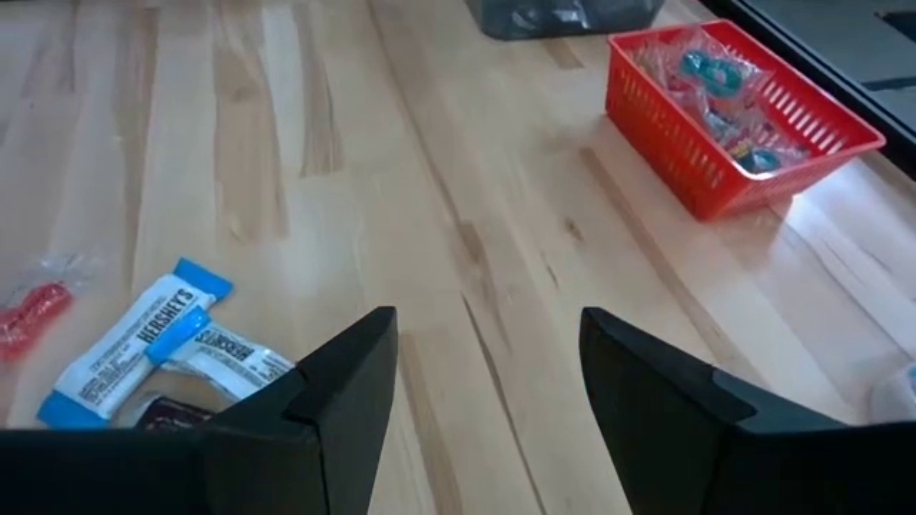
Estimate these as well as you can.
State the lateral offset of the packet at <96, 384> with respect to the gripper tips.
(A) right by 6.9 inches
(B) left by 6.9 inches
(B)
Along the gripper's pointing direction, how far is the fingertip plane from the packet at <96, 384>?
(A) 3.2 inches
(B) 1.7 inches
(A)
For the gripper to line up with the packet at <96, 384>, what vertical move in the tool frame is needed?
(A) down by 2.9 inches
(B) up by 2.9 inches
(A)
